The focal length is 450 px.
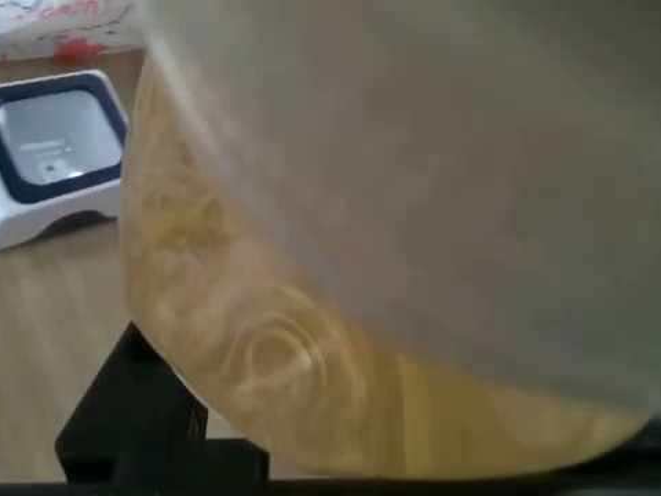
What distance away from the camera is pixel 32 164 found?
0.28m

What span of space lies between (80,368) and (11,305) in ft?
0.20

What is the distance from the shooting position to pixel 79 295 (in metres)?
0.31

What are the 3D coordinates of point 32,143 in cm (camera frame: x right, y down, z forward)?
(-19.2, -6.7, 27.5)

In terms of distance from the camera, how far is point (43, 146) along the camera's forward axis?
0.913 feet

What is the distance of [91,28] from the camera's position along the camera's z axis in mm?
367

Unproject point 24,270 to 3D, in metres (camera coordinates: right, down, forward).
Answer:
(-0.213, 0.016, 0.296)

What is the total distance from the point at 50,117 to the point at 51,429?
20.4cm

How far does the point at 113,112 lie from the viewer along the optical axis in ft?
1.03

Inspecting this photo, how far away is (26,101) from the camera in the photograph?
0.28 meters

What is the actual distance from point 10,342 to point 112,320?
0.07 meters

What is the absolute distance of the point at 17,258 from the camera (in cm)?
29.6

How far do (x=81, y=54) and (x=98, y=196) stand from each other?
0.17 meters

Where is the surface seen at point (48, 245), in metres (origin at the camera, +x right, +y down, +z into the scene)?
(-0.205, -0.002, 0.312)

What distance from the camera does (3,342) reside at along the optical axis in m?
0.28

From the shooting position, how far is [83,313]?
1.018ft
